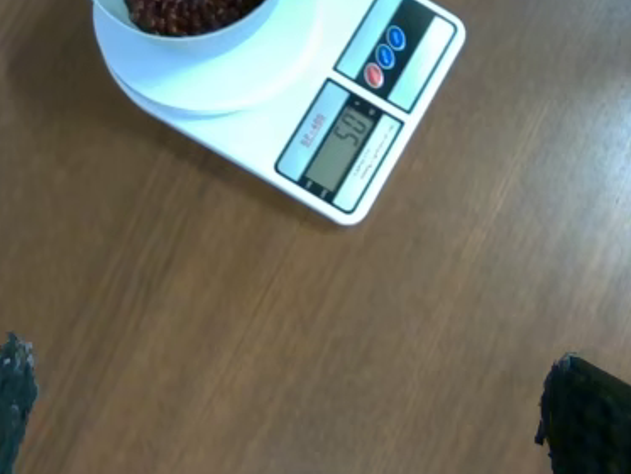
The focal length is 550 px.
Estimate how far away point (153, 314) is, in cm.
34.2
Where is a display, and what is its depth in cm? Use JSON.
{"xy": [342, 144], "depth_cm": 33.8}
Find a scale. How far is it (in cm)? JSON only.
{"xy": [305, 104], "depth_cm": 34.0}
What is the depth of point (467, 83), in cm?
36.0
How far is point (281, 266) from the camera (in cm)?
34.3
